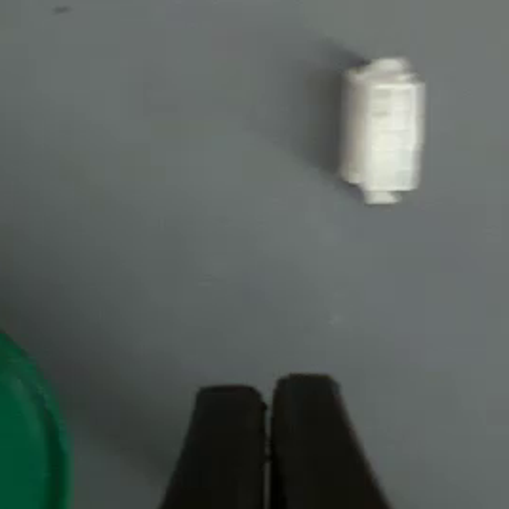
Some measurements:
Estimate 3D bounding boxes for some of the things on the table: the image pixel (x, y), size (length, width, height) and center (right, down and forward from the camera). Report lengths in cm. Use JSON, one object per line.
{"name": "small white plastic block", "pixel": [384, 98], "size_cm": [3.0, 1.4, 2.3], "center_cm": [2.7, -2.8, 25.3]}

